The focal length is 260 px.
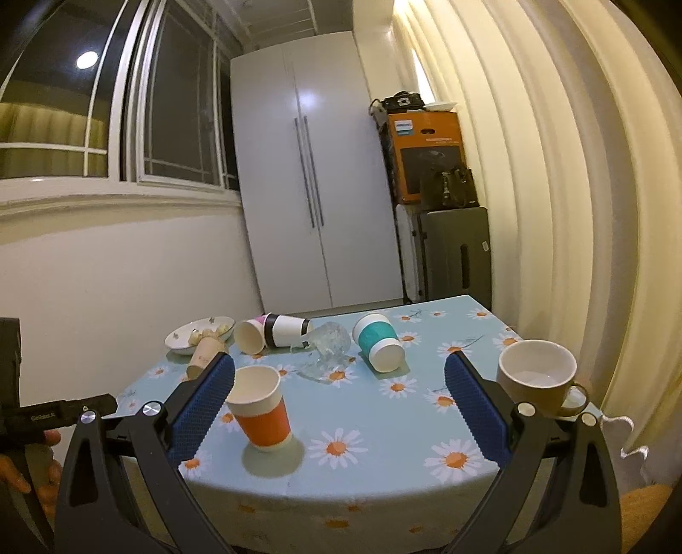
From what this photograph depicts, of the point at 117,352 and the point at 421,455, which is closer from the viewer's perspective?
the point at 421,455

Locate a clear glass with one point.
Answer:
(330, 341)

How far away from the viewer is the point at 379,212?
1.668m

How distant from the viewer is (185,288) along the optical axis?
105.2 centimetres

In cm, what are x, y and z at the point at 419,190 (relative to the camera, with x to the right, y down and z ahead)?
(45.7, -51.7, 135.4)

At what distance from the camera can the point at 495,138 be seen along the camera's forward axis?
919 mm

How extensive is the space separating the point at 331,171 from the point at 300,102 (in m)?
0.581

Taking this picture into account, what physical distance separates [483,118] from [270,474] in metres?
1.466

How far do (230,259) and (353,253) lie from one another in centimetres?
80.4

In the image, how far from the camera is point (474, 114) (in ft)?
3.244

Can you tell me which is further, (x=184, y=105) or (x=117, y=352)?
(x=184, y=105)

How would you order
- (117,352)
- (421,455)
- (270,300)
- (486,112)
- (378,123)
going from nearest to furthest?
(421,455), (117,352), (486,112), (378,123), (270,300)

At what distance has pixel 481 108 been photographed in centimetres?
92.6

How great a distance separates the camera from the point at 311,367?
17.31 inches

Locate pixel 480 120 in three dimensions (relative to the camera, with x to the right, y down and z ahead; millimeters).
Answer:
(705, -806, 970)

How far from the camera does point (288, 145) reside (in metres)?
1.588

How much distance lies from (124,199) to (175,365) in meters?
0.643

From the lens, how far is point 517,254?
1.005 metres
